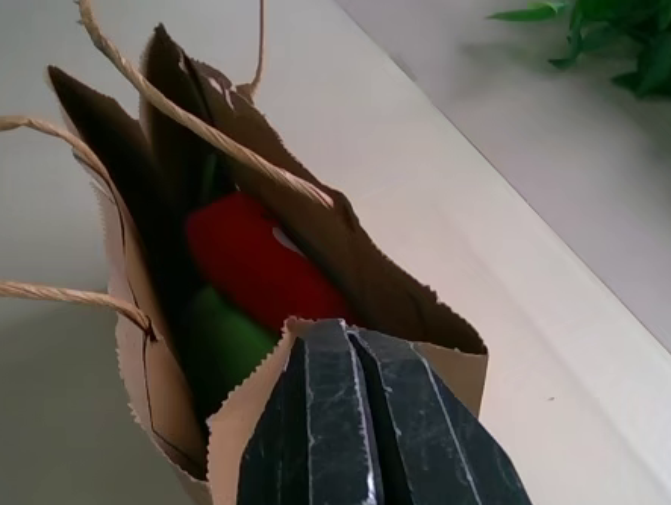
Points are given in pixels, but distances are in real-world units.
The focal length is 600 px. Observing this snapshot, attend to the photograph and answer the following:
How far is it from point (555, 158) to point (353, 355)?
0.365 meters

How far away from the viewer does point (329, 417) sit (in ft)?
0.214

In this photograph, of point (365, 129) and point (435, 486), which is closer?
point (435, 486)

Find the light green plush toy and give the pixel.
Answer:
(221, 340)

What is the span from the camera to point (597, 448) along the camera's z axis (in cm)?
28.0

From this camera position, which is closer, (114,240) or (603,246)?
(114,240)

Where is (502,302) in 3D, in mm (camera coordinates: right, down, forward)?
(91, 28, 332)

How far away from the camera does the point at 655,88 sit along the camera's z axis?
1.456ft

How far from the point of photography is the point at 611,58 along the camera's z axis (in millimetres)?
466

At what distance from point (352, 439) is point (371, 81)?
414 mm

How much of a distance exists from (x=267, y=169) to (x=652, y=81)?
0.366 metres

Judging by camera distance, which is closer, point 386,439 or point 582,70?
point 386,439

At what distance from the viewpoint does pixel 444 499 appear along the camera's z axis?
0.058 meters

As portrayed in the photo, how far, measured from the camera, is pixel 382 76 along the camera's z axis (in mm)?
453

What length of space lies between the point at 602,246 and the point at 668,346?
6.9cm

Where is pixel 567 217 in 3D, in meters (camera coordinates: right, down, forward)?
(0.142, -0.021, 0.375)

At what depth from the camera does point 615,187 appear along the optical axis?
389 mm

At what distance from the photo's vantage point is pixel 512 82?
1.477 ft
